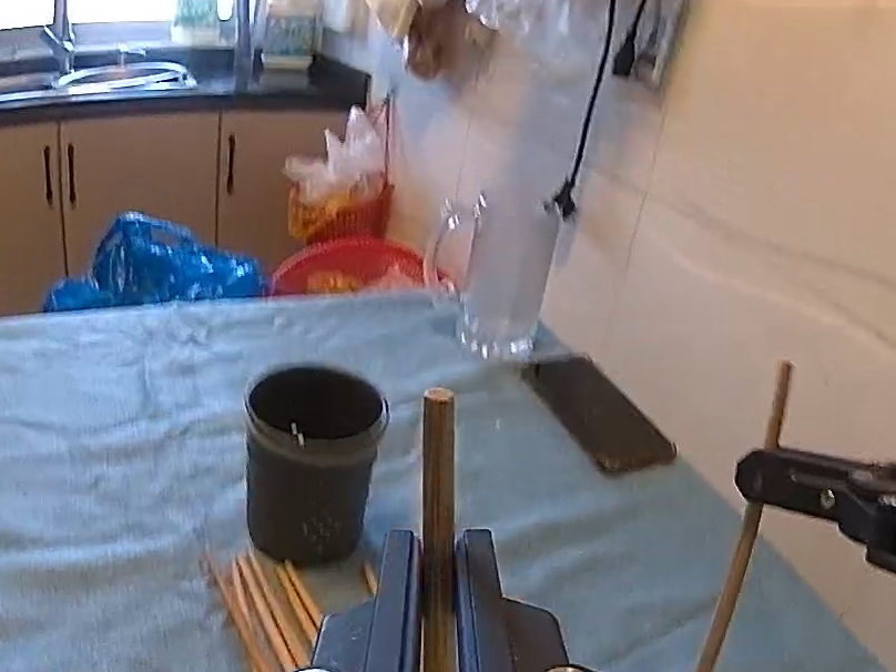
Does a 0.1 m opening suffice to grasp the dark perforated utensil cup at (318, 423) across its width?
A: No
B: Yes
B: Yes
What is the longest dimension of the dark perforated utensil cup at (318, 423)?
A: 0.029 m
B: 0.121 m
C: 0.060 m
B: 0.121 m
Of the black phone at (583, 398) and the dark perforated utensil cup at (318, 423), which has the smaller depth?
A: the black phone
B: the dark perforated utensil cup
B: the dark perforated utensil cup
